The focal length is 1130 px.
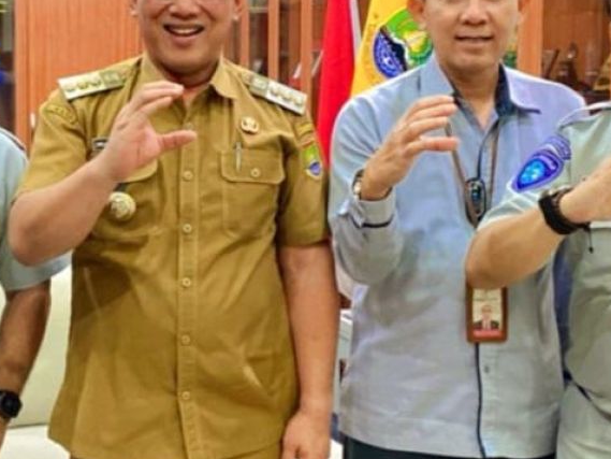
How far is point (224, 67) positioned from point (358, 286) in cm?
44

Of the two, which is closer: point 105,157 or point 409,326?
point 105,157

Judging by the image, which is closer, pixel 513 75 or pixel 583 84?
pixel 513 75

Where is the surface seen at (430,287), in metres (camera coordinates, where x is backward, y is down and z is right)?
(-1.81, 0.09, 0.20)

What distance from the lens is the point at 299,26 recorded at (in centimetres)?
524

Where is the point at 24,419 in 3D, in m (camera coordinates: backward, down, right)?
(-2.82, 0.48, -0.71)

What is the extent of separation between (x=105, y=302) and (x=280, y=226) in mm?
308

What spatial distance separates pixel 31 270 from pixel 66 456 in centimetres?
88

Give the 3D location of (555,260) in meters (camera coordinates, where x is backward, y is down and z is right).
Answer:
(-1.87, 0.05, 0.40)

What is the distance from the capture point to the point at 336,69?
4.10 meters

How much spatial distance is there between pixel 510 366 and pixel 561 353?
11 cm

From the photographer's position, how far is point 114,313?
174cm

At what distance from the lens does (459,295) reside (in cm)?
180

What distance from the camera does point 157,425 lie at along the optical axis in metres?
1.72

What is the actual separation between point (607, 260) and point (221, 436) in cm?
63

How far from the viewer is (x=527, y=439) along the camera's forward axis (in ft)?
5.93

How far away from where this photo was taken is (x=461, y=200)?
183 centimetres

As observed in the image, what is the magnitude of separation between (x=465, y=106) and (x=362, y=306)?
0.37 metres

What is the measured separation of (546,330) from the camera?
1849 mm

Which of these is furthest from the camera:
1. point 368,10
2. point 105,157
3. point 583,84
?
point 368,10

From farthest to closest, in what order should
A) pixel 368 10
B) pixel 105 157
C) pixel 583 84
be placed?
pixel 368 10 > pixel 583 84 > pixel 105 157

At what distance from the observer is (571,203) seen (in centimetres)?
153

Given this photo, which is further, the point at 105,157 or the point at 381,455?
the point at 381,455
